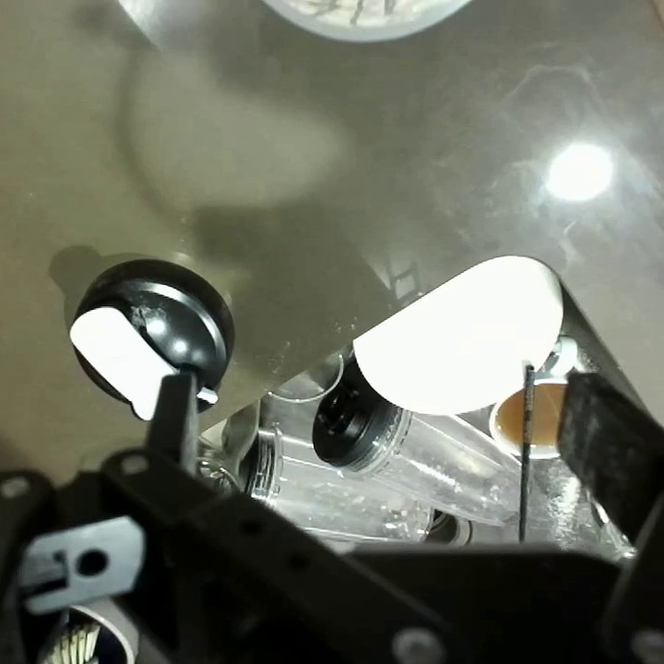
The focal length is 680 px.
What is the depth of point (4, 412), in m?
0.463
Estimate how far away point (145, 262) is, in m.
0.389
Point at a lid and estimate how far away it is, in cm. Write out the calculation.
Pixel: (164, 317)
Endpoints: (90, 286), (218, 385)
Size in pixels = √((218 − 90)² + (385 − 286)²) = 162 px
True size ≈ 9.4 cm
Depth = focal length × true size / size in pixels = 680 × 9.4 / 162 = 39.5 cm
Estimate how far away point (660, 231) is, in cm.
35.3
